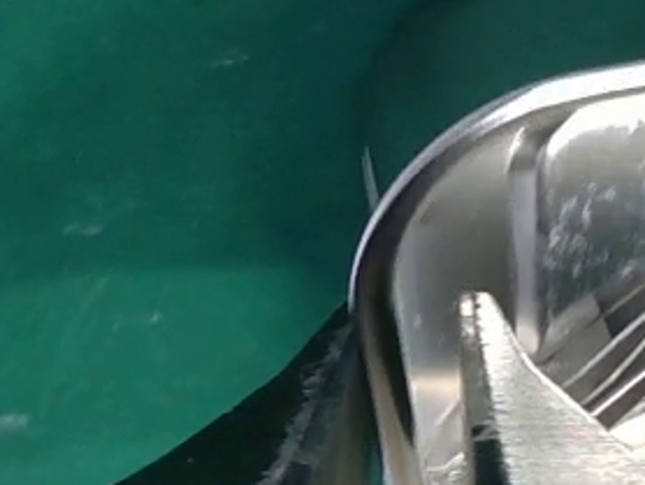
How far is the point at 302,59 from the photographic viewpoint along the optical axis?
133mm

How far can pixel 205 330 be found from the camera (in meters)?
0.17

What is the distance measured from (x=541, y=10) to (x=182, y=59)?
0.05 metres

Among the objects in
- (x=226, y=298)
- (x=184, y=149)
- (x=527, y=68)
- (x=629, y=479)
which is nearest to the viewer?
(x=629, y=479)

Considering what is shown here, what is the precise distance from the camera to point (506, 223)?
15.3cm

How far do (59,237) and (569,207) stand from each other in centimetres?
8.3

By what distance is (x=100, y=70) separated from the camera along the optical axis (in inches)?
5.13

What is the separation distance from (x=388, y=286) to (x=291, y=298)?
37 mm

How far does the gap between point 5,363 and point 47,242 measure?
0.089 feet

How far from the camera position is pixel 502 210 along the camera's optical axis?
150mm

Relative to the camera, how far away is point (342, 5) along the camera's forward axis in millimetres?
128

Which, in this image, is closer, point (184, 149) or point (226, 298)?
point (184, 149)

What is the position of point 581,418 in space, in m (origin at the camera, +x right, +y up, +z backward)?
(0.026, -0.018, -0.091)

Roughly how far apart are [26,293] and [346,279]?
0.05 meters

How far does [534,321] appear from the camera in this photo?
0.17 meters

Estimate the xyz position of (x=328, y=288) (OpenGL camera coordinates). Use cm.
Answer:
(0.1, -0.8, -16.3)

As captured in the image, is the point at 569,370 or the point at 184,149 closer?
the point at 184,149

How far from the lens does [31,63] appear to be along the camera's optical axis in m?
0.13

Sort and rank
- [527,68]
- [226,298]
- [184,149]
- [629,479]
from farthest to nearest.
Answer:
[226,298] → [184,149] → [527,68] → [629,479]

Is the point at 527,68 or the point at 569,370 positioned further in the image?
the point at 569,370

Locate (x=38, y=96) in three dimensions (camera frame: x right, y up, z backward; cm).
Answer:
(-3.9, 2.1, -13.2)

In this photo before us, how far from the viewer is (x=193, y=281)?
15.7 centimetres

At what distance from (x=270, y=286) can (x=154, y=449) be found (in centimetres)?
4.4
